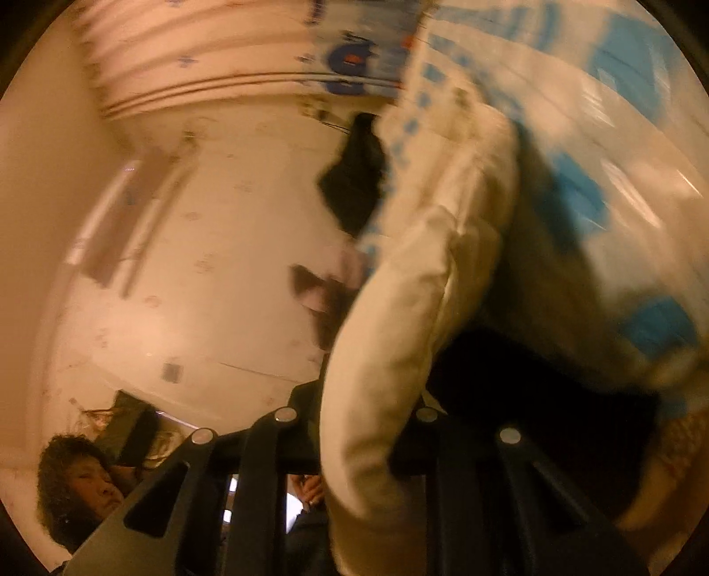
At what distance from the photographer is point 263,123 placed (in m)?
1.360

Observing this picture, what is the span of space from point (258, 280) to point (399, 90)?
3.491 ft

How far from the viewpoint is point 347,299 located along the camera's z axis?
766 mm

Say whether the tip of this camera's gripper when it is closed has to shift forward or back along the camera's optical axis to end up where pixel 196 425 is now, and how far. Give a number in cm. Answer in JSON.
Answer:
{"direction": "forward", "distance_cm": 76.9}

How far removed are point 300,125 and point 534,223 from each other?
5.275 feet

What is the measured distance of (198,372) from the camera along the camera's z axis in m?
0.983

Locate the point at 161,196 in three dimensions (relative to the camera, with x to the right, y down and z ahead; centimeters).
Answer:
(-121.7, -63.4, 131.5)

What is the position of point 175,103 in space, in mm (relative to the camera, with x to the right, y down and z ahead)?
(-1018, -1097, 987)

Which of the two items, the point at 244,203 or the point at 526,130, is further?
the point at 244,203

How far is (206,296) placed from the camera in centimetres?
111.2

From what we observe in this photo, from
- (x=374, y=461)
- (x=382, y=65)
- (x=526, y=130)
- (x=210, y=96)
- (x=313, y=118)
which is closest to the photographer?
(x=374, y=461)

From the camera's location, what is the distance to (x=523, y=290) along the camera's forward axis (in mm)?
173

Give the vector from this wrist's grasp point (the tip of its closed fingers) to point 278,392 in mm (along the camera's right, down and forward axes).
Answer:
(-302, 336, 865)

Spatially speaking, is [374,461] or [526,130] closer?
[374,461]

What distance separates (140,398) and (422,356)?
135.5cm

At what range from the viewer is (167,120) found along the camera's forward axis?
1267 millimetres

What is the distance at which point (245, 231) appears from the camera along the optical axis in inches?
49.54

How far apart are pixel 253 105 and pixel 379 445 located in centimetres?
176.3

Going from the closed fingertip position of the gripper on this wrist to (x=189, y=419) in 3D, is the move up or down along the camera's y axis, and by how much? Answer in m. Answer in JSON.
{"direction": "down", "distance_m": 0.474}

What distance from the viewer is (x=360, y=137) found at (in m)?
1.041

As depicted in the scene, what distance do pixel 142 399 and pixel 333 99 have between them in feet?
5.747

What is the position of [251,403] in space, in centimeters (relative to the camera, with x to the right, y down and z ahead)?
(-41.3, 41.9, 96.8)

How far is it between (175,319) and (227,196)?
2.393ft

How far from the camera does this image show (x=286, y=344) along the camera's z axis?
3.501ft

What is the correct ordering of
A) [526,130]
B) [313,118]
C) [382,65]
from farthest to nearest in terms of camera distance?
1. [313,118]
2. [382,65]
3. [526,130]

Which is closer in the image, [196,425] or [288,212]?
[196,425]

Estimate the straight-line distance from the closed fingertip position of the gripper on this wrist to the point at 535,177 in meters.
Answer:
0.173
